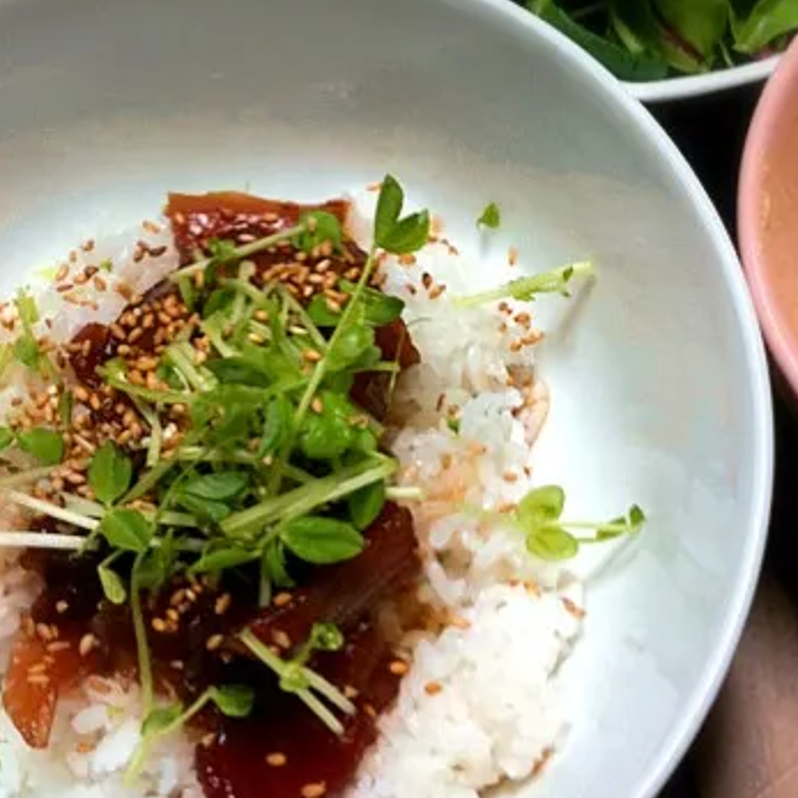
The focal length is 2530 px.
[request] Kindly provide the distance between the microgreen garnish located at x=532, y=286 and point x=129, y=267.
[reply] 9.5 centimetres
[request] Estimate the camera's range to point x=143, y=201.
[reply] 62.2 centimetres
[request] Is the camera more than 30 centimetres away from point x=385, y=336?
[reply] yes
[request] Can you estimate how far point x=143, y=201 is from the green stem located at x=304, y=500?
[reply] 12.2 centimetres
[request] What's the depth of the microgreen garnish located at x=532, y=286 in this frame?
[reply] 58.6 centimetres
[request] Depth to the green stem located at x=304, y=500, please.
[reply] 53.2 centimetres
